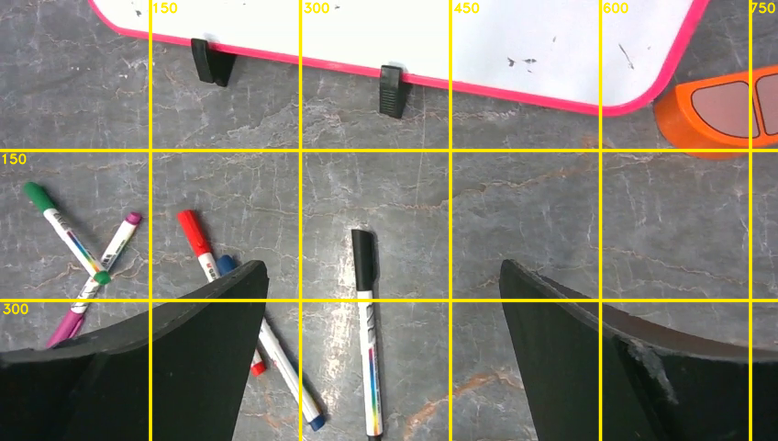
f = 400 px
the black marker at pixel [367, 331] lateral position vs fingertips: 1.2 centimetres left.
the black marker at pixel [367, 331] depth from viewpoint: 26.2 centimetres.
